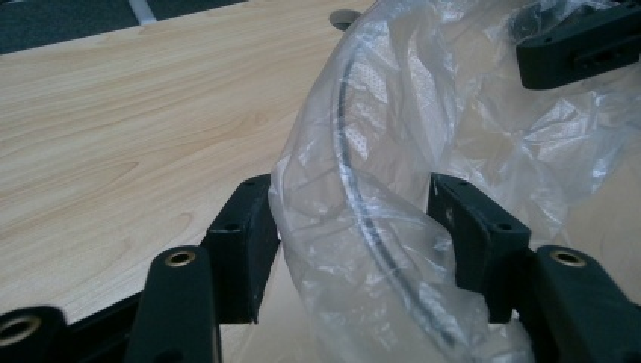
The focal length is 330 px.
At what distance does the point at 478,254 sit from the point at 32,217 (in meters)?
0.273

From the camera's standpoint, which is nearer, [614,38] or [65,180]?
[614,38]

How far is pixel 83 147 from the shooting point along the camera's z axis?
0.836ft

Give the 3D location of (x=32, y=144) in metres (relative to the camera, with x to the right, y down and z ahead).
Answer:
(-0.222, -0.029, 0.251)

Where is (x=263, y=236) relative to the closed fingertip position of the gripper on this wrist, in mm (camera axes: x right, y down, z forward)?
(-24, 7, -29)

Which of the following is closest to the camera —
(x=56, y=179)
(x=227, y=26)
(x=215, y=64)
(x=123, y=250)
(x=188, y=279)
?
(x=188, y=279)

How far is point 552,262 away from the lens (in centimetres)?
6.2

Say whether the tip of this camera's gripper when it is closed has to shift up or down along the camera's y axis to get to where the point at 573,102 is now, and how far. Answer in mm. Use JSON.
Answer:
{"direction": "up", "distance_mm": 44}

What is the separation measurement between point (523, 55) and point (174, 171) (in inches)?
9.14

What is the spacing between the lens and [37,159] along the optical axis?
244 millimetres

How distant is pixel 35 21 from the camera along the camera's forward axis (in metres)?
1.309

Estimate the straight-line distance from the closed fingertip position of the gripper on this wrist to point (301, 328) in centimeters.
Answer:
12.2

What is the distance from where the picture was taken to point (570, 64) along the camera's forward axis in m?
0.123

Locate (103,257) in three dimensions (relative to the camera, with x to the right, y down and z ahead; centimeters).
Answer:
(-14.0, 4.9, 21.1)

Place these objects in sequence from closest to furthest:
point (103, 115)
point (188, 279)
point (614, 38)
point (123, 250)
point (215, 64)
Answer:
1. point (188, 279)
2. point (614, 38)
3. point (123, 250)
4. point (103, 115)
5. point (215, 64)

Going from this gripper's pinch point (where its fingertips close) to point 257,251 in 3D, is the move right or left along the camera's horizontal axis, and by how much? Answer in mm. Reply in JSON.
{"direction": "left", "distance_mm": 25}

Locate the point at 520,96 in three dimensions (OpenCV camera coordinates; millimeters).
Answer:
(91, -39, 149)

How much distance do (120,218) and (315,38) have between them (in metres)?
0.267

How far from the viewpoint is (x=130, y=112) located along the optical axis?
0.279m

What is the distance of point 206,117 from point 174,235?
0.365ft

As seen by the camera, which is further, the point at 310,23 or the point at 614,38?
the point at 310,23

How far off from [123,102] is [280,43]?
0.168m

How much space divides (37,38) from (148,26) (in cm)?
134.6

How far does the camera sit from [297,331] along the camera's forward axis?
0.200 meters

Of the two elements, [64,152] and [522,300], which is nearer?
[522,300]

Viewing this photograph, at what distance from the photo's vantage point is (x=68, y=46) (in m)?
0.316

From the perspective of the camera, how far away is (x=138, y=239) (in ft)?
0.721
